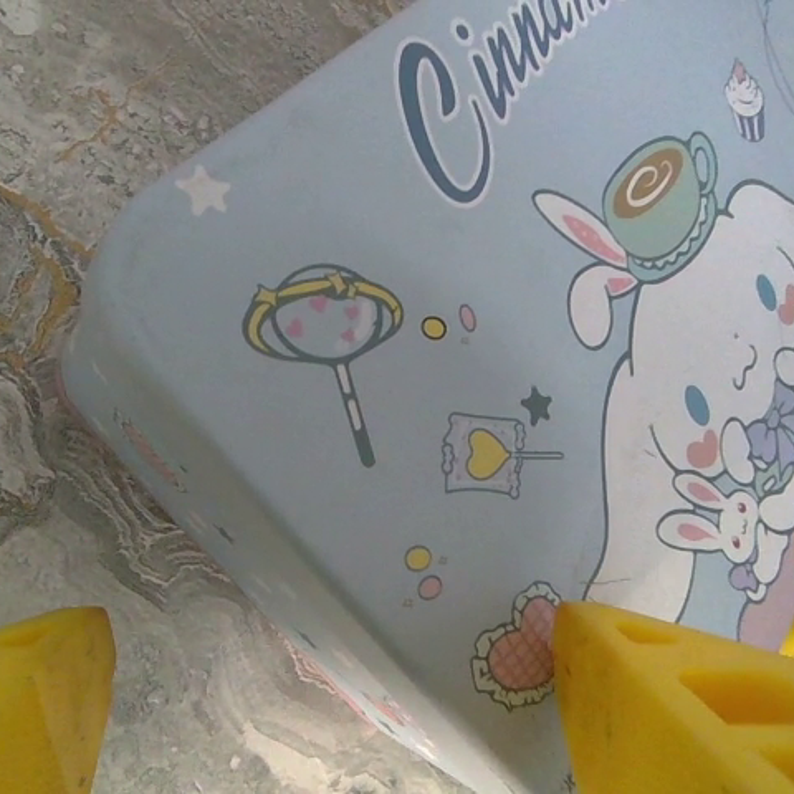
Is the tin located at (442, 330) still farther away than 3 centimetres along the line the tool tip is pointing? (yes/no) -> No.
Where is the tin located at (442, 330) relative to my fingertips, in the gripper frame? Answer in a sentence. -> In the gripper's own frame, the offset from the fingertips to the tin located at (442, 330) is 1.6 centimetres to the right, 4.1 centimetres up and 1.7 centimetres forward.
